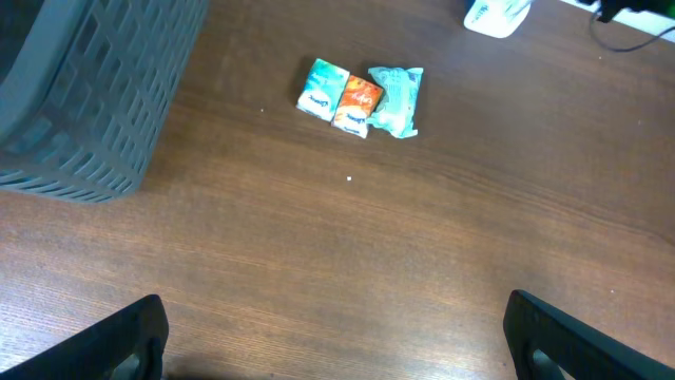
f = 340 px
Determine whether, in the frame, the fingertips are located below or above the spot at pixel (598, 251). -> The fingertips appear below the spot at pixel (598, 251) in the frame.
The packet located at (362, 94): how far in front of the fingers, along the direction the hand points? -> Something like 40.8 cm.
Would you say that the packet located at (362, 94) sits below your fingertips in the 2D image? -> No.
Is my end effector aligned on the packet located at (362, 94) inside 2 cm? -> no
